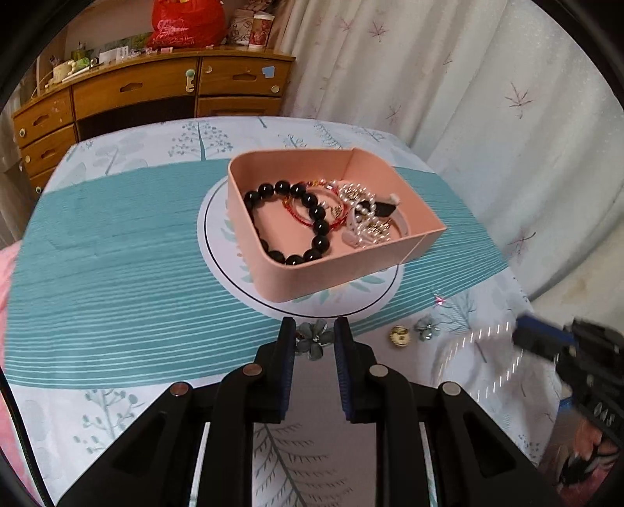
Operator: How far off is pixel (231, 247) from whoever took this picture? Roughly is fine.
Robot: 18cm
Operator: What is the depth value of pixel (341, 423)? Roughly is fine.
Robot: 13cm
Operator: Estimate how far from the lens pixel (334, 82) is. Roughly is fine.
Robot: 52cm
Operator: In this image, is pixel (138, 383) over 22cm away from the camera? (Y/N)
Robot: N
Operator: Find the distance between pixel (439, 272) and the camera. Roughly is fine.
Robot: 24cm
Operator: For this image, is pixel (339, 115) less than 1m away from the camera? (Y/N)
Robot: Y
